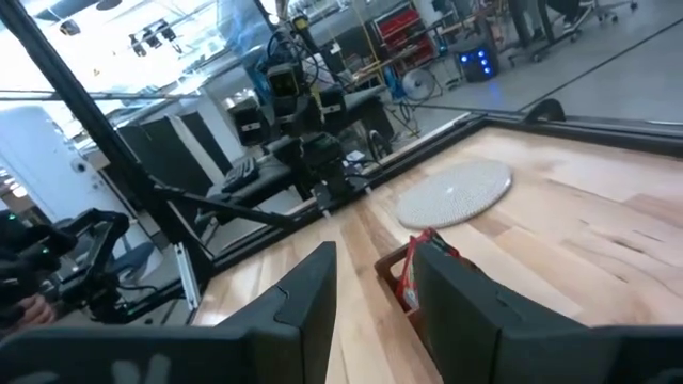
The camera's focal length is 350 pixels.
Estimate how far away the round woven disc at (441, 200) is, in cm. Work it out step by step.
True span ≈ 19.1 cm
Edge pixels: (398, 219), (510, 172)
Span in pixels = √((510 - 398)² + (219 - 172)²) = 121 px
Distance = focal length × true span / span in pixels = 350 × 19.1 / 121 = 55.2 cm
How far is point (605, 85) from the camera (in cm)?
277.6
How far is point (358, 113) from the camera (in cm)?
124.0
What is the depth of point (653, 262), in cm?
30.0
